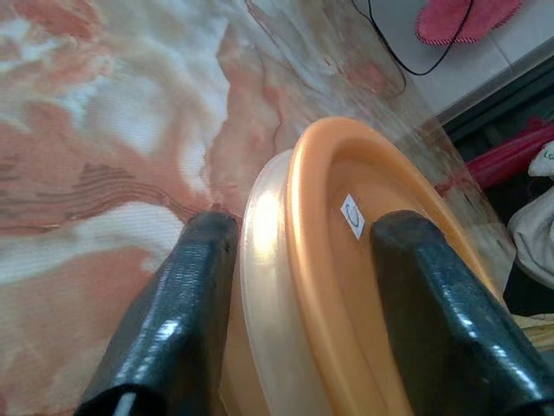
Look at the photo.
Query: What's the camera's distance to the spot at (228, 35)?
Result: 0.217 meters
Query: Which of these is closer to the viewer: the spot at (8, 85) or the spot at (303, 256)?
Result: the spot at (303, 256)
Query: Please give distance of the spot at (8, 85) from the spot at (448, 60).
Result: 0.796 meters
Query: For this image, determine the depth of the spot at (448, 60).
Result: 0.717 meters
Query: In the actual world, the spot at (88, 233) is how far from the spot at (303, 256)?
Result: 0.066 meters
